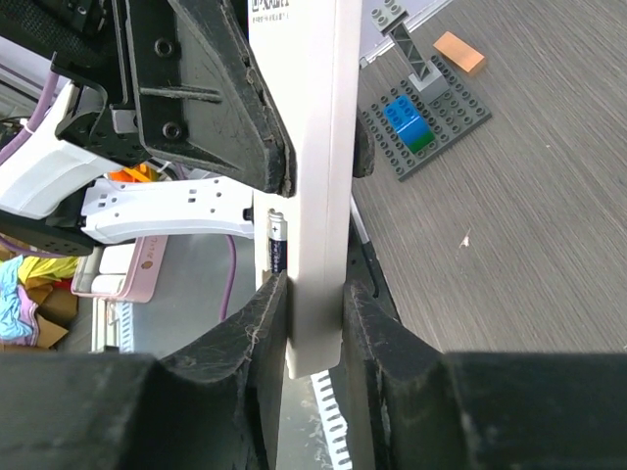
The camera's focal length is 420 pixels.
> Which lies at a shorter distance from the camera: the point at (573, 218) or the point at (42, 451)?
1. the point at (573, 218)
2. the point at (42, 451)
2. the point at (42, 451)
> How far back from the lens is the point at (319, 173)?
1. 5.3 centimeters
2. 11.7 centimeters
2. 11.7 centimeters
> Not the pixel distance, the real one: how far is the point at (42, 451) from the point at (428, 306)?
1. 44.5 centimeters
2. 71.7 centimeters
1. 44.5 centimeters
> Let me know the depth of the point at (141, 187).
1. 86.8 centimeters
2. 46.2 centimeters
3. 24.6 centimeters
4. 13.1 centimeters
2. 46.2 centimeters
